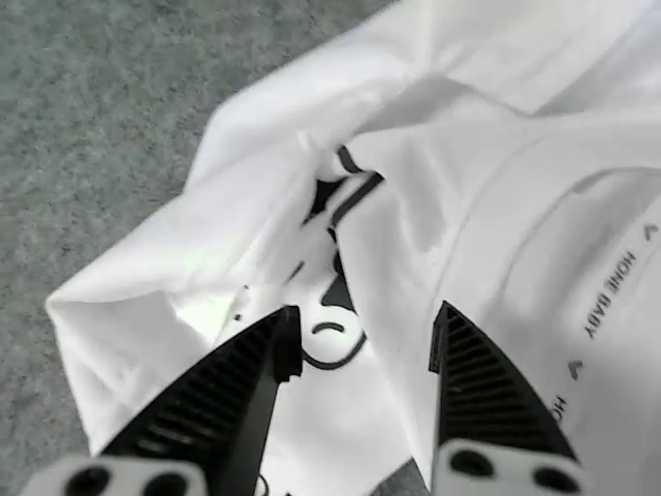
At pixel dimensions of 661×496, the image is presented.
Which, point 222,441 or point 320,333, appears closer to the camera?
point 222,441

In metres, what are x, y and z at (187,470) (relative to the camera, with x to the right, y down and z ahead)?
(-0.020, 0.035, 0.073)

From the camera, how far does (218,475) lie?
0.08 metres

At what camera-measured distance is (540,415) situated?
3.40 inches

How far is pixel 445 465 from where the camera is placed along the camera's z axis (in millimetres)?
74

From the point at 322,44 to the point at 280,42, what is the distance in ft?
0.05

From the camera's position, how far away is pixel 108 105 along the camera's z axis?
186 mm

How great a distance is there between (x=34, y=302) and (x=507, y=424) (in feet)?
0.60

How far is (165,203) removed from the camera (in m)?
0.18

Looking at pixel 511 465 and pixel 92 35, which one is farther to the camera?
pixel 92 35

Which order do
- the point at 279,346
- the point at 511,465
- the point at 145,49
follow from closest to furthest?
the point at 511,465 < the point at 279,346 < the point at 145,49

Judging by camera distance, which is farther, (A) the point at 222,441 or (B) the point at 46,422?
(B) the point at 46,422

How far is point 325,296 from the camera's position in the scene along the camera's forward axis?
15.5 cm

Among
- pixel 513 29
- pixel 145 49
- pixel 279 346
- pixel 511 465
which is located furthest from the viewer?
pixel 145 49

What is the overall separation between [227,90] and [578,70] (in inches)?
4.57

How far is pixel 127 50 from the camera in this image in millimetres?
185

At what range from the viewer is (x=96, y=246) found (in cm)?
18.6

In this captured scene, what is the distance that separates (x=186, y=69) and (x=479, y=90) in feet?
0.35

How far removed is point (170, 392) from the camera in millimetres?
94

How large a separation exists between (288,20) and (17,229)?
0.453ft

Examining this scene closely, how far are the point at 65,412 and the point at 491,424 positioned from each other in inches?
6.68

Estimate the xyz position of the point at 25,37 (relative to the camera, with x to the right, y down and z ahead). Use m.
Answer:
(-0.122, -0.085, 0.196)

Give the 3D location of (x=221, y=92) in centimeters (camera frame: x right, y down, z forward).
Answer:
(-3.6, -5.6, 17.5)
